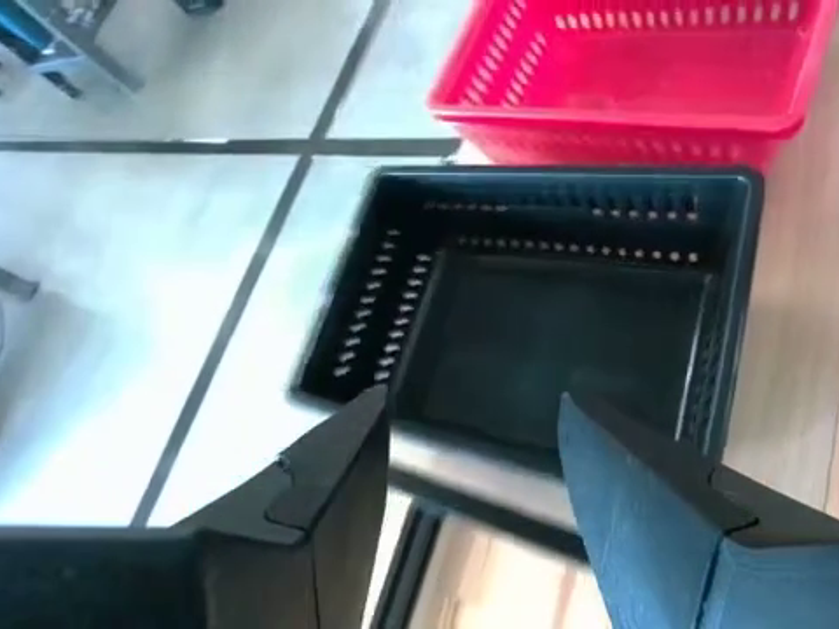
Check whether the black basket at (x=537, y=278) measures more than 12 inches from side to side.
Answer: No
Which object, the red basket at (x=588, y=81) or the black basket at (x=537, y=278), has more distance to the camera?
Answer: The red basket
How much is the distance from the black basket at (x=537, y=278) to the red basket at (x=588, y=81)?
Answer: 4.9 inches
